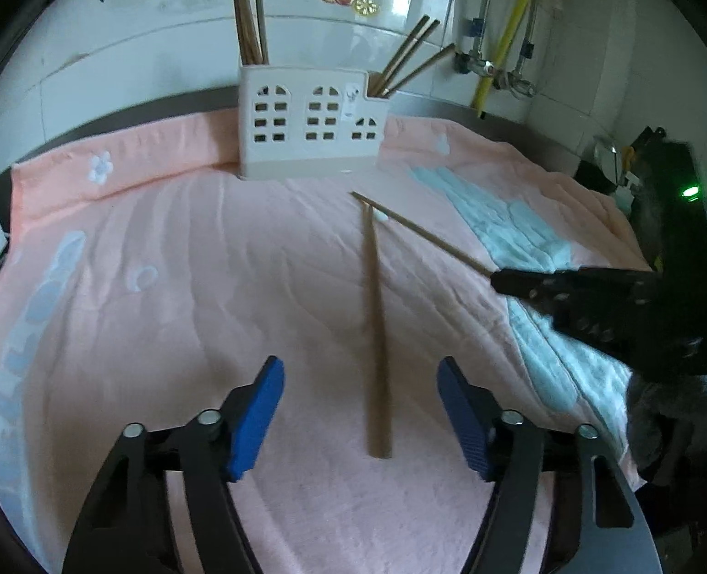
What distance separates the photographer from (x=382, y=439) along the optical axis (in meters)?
0.13

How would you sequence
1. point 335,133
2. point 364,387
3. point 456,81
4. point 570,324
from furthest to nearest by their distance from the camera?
1. point 456,81
2. point 335,133
3. point 364,387
4. point 570,324

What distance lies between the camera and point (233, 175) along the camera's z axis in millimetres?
318

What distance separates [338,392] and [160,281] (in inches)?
6.14

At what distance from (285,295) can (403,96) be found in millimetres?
394

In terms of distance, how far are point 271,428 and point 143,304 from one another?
0.13 metres

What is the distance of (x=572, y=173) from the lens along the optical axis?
0.45 m

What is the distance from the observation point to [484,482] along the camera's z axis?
0.368 feet

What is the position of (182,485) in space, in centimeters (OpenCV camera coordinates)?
(-8.3, 9.5, 9.2)

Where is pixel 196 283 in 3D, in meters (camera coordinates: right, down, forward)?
(-0.115, -0.003, 0.184)

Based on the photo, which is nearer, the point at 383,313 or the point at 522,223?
the point at 383,313

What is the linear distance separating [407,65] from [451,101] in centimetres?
13.0

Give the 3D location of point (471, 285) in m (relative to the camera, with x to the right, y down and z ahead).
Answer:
(0.100, -0.002, 0.225)

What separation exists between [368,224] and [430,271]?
7.9 centimetres

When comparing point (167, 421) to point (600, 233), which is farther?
point (600, 233)

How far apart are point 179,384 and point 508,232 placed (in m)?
0.36

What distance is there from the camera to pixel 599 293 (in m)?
0.11

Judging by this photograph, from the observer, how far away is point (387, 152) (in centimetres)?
42.9

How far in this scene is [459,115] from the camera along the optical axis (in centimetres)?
44.1

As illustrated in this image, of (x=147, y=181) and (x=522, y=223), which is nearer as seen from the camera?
(x=147, y=181)

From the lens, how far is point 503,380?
161 millimetres

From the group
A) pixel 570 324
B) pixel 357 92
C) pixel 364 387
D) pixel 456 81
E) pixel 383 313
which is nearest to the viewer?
pixel 570 324

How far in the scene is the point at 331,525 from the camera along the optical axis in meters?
0.09
